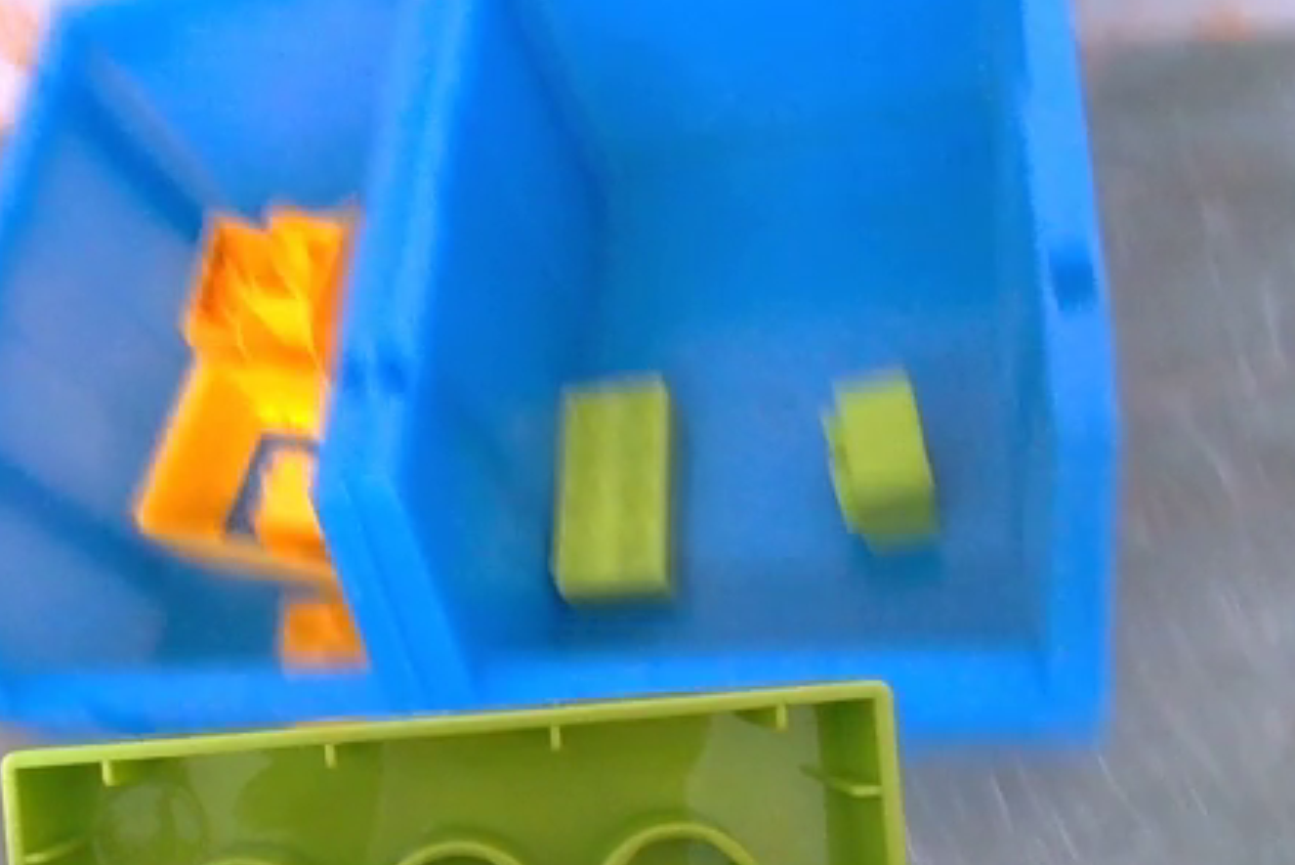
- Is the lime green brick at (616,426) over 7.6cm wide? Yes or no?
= No
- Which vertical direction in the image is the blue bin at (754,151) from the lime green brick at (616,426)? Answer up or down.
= up
